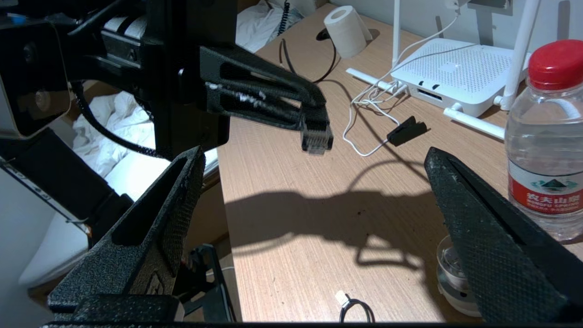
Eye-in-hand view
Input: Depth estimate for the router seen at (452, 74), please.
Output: Close to 50.5 cm.
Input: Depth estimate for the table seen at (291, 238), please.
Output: Close to 48.9 cm.
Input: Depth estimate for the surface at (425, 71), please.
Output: Close to 54.6 cm.
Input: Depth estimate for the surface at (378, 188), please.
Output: Close to 46.2 cm.
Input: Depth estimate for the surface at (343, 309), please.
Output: Close to 36.5 cm.
